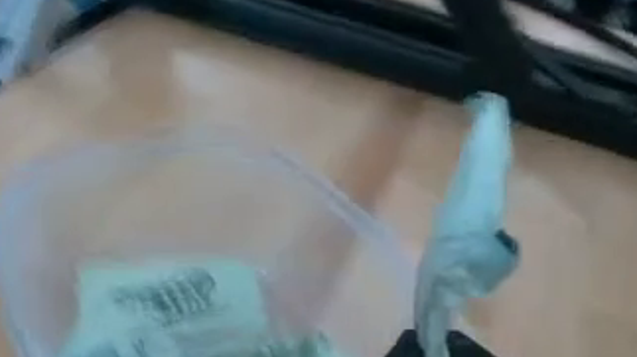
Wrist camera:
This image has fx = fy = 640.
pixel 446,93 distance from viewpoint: 0.352 m
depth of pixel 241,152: 0.290 m
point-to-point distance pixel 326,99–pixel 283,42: 0.055 m
